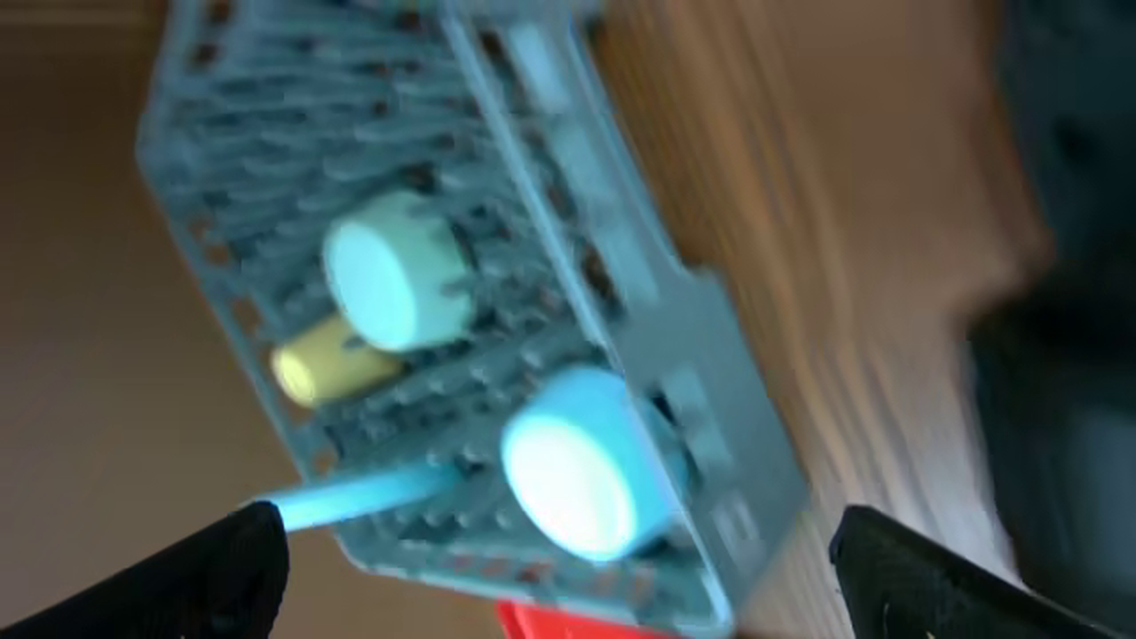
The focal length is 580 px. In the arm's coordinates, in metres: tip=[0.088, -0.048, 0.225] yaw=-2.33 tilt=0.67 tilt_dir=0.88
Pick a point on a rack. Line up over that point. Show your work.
Rack: at (710, 389)
Spot straight below the gripper: (892, 208)
Gap right in the picture ≈ -0.056 m
Gap up in the picture ≈ -0.098 m
Picture right, in the arm's axes = (cos(yaw), sin(yaw)) = (cos(-2.33), sin(-2.33)) = (-0.688, -0.725)
Picture up, in the arm's axes = (-sin(yaw), cos(yaw)) = (0.725, -0.688)
Move = gap right · picture right + gap up · picture up = -0.056 · (-0.688, -0.725) + (-0.098) · (0.725, -0.688) = (-0.033, 0.108) m
New position = tip + move = (0.088, -0.048) + (-0.033, 0.108) = (0.055, 0.060) m
Distance to move = √((-0.033)² + 0.108²) = 0.113 m
Lined up to begin with (within 0.02 m)? 0.113 ≥ 0.02, so no
